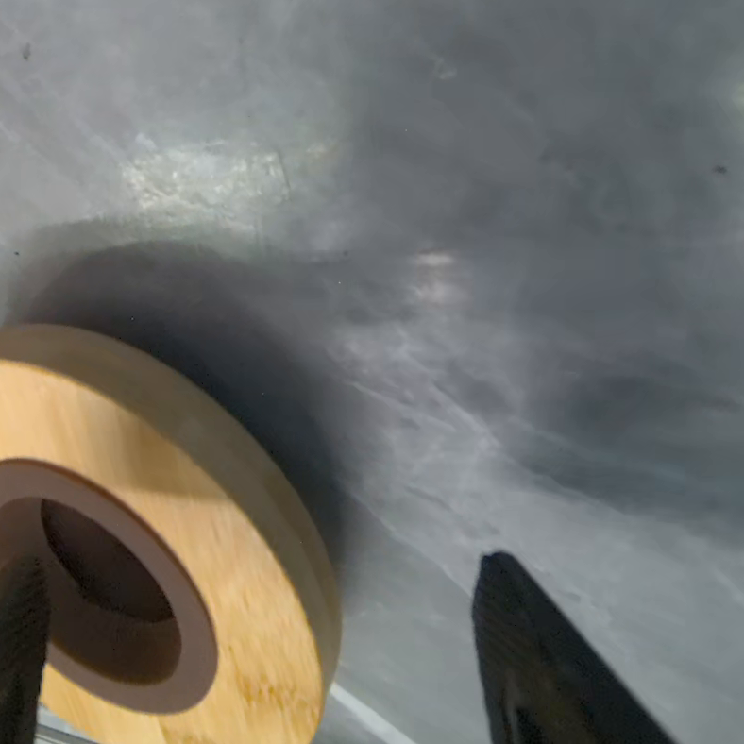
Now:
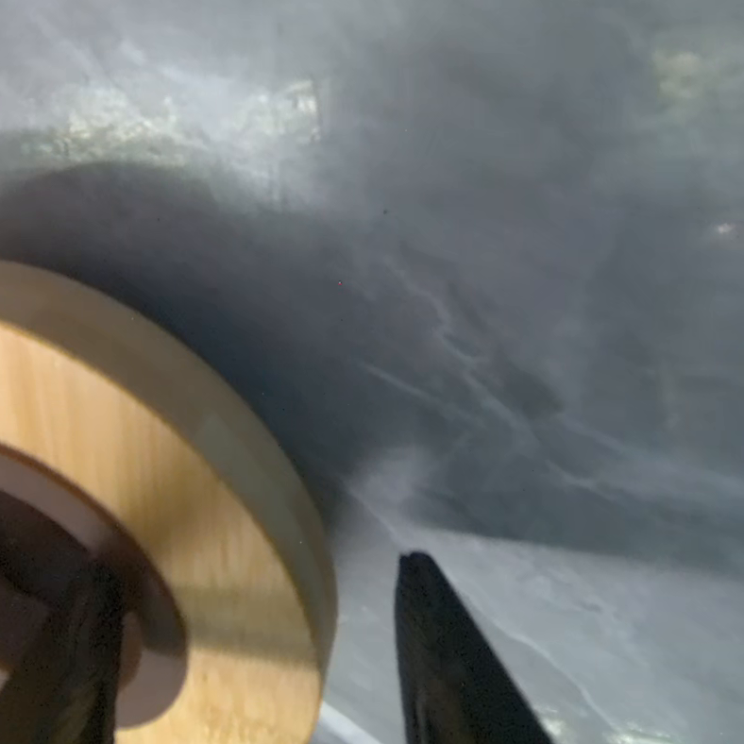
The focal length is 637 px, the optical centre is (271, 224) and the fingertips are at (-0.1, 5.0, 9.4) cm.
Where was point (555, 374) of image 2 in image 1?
[501, 381]
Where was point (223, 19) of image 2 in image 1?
[207, 112]
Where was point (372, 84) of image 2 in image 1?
[322, 153]
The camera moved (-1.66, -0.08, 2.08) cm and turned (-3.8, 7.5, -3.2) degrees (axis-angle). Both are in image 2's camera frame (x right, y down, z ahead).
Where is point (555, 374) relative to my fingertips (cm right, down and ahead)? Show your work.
Same point in image 1: (501, 381)
Lens distortion: small
Corrected for the turn = (501, 381) rotated by (3.8, -7.5, 3.2) degrees = (401, 342)
Shift in x = 401 - 555 = -154 px
Pixels from centre = 401 - 271 = 130 px
Depth = (focal length * move right - pixels from centre * move ahead) / shift = (637 * (-1.66) - 130 * 2.08) / (-154) = (-1057.42 - 270.4) / (-154) = -1327.82 / (-154) = 8.6 cm
Right of the camera = (x - centre x) * depth / focal length = (555 - 271) * 8.6 / 637 = 3.8 cm
Down from the camera = (y - centre y) * depth / focal length = (374 - 224) * 8.6 / 637 = 2.0 cm
From the fingertips = (right, down, depth) - fingertips = (3.8, 2.0, 8.6) - (-0.1, 5.0, 9.4) = (3.9, -3.0, -0.8) cm
If I closed now, would that point be between the fingertips? no
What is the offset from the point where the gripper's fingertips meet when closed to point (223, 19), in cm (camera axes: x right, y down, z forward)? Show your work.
Same point in image 1: (207, 112)
Lens distortion: small
Corrected for the turn = (207, 112) rotated by (3.8, -7.5, 3.2) degrees = (127, 59)
Shift in x = 127 - 223 = -96 px
Pixels from centre = 127 - 271 = -144 px
Depth = (focal length * move right - pixels from centre * move ahead) / shift = (637 * (-1.66) - (-144) * 2.08) / (-96) = (-1057.42 - (-299.52)) / (-96) = -757.9 / (-96) = 7.9 cm
Right of the camera = (x - centre x) * depth / focal length = (223 - 271) * 7.9 / 637 = -0.6 cm
Down from the camera = (y - centre y) * depth / focal length = (19 - 224) * 7.9 / 637 = -2.5 cm
From the fingertips = (right, down, depth) - fingertips = (-0.6, -2.5, 7.9) - (-0.1, 5.0, 9.4) = (-0.5, -7.5, -1.5) cm
If I closed now, would that point be between the fingertips? no
